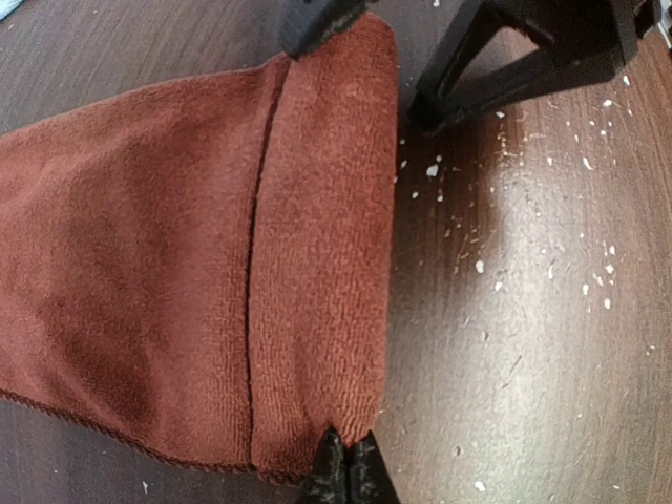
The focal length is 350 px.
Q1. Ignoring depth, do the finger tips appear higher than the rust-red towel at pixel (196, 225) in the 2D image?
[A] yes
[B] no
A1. B

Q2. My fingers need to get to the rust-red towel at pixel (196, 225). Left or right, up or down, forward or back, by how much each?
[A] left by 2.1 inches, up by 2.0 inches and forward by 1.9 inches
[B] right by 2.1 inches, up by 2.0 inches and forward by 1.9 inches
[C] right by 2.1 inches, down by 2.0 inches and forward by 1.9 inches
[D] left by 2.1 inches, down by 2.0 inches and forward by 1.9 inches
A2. A

